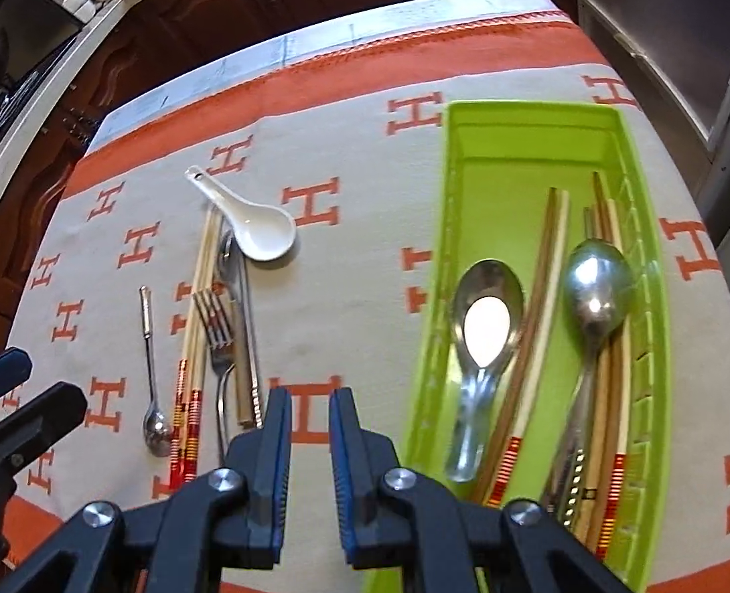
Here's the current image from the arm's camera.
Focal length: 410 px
d_depth(point 63,68, point 532,437): 34.5 centimetres
point 404,306 camera depth: 23.9 centimetres
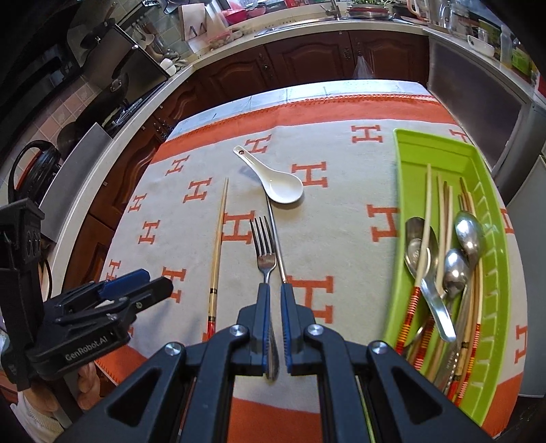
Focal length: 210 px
point 178,126 camera depth: 50.1 centimetres
